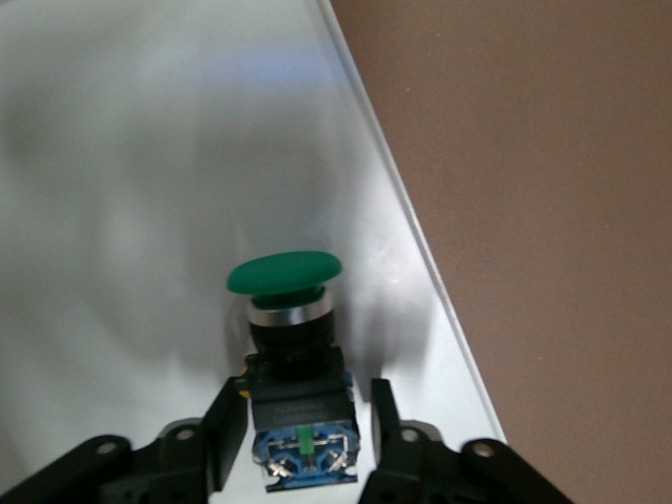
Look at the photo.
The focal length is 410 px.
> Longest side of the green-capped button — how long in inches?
1.4
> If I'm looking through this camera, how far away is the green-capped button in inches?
5.2
